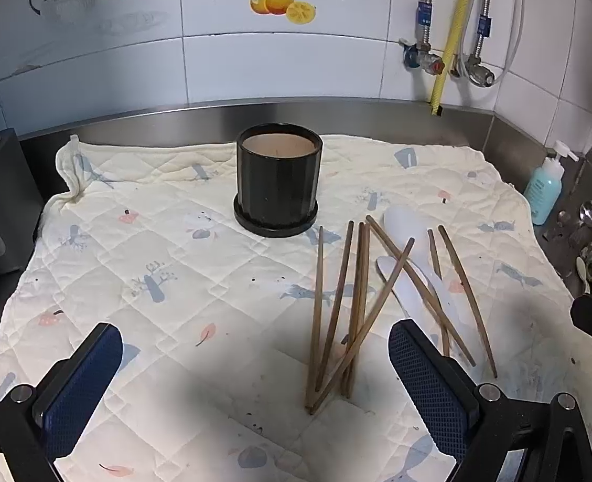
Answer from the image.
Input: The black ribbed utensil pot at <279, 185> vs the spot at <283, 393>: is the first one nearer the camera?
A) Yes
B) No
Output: B)
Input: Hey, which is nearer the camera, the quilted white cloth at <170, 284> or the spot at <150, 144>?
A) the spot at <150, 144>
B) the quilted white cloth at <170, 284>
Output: B)
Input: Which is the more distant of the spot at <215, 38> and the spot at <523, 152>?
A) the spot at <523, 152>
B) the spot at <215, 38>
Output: A)
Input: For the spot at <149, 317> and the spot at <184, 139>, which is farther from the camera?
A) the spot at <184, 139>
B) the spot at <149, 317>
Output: A)
